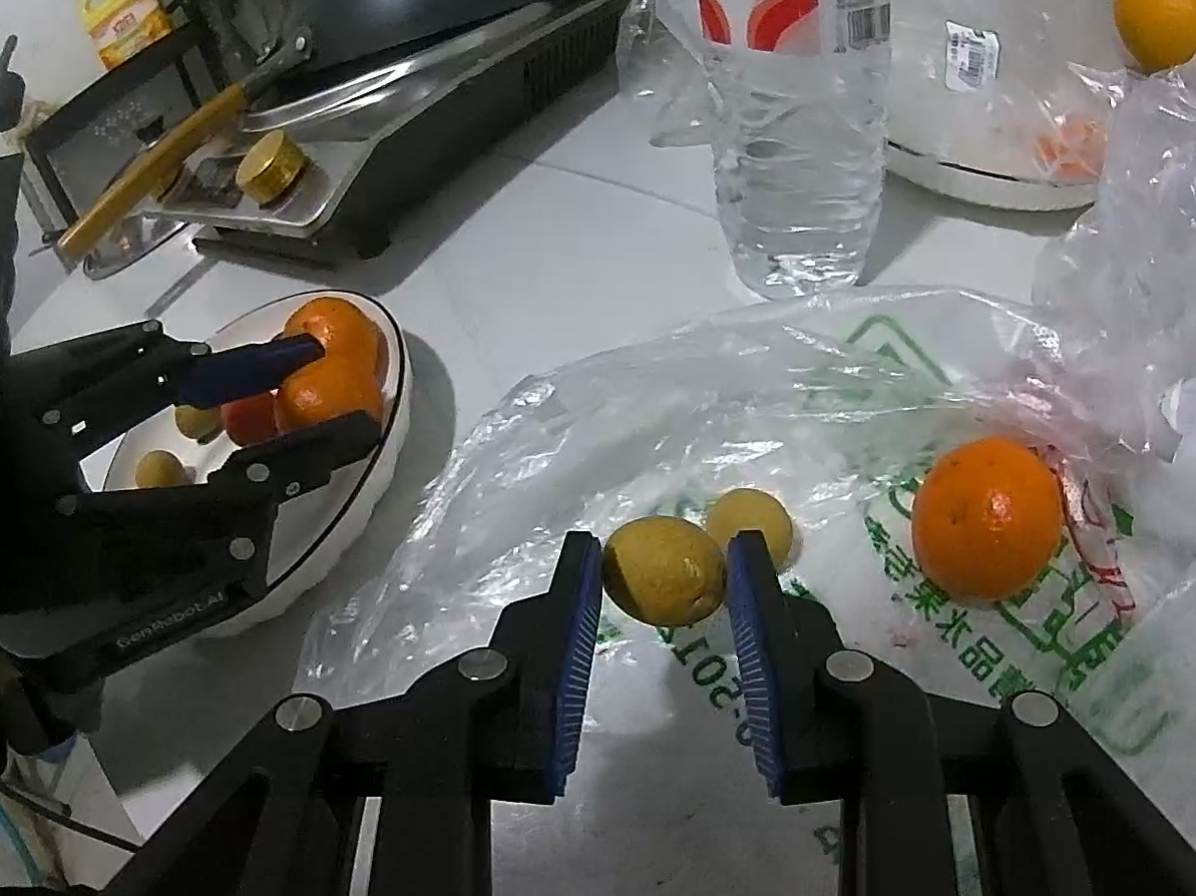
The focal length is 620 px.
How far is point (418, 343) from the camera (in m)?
0.278
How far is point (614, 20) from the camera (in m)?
0.447
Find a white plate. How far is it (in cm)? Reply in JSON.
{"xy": [317, 524], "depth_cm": 18.6}
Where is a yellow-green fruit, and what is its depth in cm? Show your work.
Pixel: (662, 564)
Edges: (663, 516), (663, 626)
Size in pixels = 626 - 516 = 110 px
True size ≈ 2.3 cm
Distance from the camera = focal length · true size / size in pixels = 620 · 2.3 / 110 = 13.0 cm
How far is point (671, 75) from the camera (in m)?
0.333
